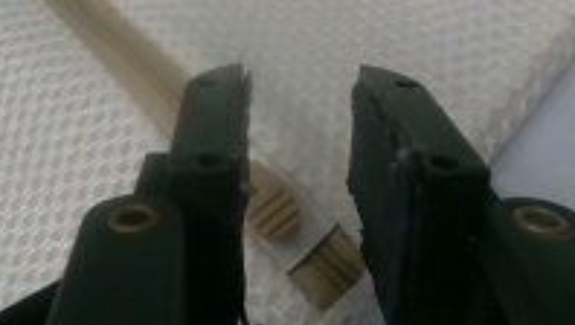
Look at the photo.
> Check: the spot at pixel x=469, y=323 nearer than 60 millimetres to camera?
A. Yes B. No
B
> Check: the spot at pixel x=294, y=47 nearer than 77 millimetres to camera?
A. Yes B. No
B
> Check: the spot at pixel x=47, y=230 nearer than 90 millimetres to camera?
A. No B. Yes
A
